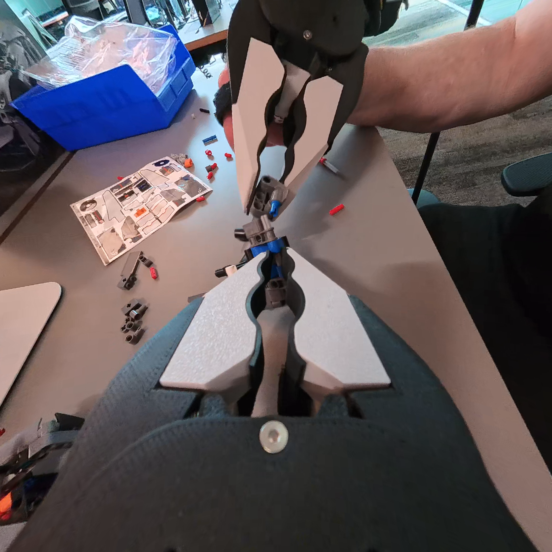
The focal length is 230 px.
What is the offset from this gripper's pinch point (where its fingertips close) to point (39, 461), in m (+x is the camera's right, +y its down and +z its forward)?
(-0.172, 0.151, 0.017)

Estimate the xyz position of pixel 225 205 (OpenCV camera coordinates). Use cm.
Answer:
(-6.2, -8.6, 28.3)

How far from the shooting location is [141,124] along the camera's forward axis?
1.481ft

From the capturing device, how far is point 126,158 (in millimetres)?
426

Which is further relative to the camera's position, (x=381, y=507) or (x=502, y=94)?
(x=502, y=94)

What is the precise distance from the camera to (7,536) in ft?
0.364

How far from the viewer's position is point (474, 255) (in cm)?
33.5

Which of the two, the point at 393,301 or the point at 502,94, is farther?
the point at 502,94

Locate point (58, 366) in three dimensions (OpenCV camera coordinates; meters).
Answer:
(-0.201, 0.084, 0.215)

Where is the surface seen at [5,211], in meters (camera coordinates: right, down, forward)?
(-0.504, -0.120, 0.432)

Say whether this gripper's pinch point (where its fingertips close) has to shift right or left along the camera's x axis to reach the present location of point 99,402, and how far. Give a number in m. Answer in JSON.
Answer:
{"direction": "left", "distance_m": 0.045}

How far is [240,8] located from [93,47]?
53.8 cm

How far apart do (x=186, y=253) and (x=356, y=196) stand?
0.191m

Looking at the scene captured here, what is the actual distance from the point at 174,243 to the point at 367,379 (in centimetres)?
25.7

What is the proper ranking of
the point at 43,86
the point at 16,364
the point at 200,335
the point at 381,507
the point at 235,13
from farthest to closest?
the point at 43,86 > the point at 16,364 > the point at 235,13 > the point at 200,335 > the point at 381,507

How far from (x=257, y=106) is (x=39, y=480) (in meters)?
0.278

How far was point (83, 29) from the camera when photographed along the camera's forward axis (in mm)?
458

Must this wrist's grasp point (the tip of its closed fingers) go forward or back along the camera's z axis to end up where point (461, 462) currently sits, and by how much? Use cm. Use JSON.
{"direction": "back", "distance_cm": 10.3}

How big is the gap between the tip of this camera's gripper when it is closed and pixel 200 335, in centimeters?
8.6

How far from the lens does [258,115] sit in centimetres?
14.7

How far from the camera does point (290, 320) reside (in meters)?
0.184

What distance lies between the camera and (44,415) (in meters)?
0.191

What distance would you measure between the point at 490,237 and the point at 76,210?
0.609 meters

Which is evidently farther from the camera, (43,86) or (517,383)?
(43,86)

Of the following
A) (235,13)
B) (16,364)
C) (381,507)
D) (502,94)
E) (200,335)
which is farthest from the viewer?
(502,94)

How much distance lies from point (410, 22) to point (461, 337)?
11.933ft

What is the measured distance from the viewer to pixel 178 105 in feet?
1.556
